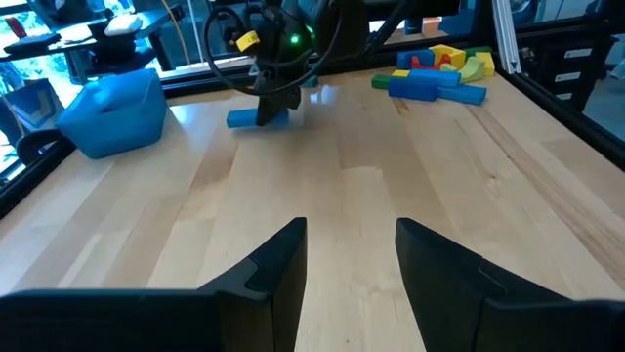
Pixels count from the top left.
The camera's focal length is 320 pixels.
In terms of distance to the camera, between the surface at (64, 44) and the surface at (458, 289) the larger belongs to the surface at (64, 44).
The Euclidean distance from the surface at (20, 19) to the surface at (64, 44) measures 43 inches.
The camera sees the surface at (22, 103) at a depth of 89 inches.
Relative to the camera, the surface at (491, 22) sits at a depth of 22 inches.
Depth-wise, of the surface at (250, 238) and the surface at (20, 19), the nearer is the surface at (250, 238).
